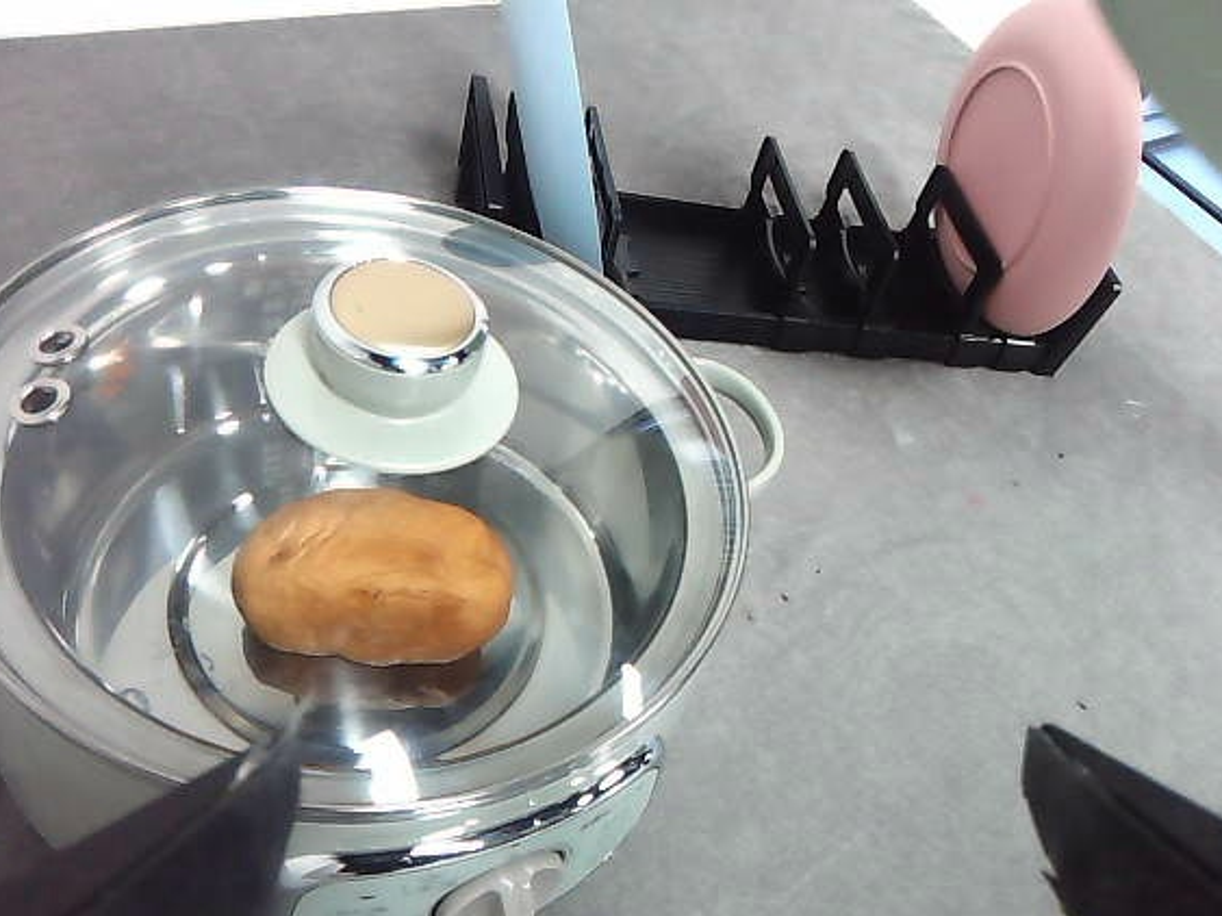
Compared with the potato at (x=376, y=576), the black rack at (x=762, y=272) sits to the right in the photo.
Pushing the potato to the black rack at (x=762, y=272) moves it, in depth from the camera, farther
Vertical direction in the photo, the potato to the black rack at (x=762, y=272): up.
